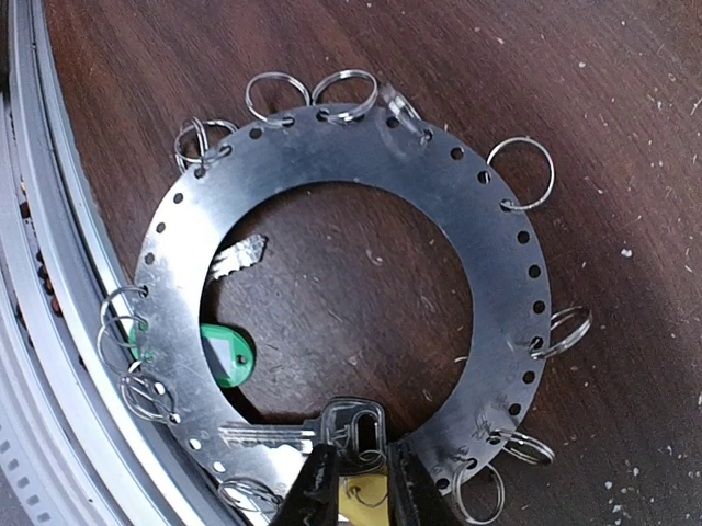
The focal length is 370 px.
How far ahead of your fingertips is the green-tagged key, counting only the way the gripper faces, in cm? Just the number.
3.0
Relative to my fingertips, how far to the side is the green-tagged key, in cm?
4.3 left
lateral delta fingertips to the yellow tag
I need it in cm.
0.2 right
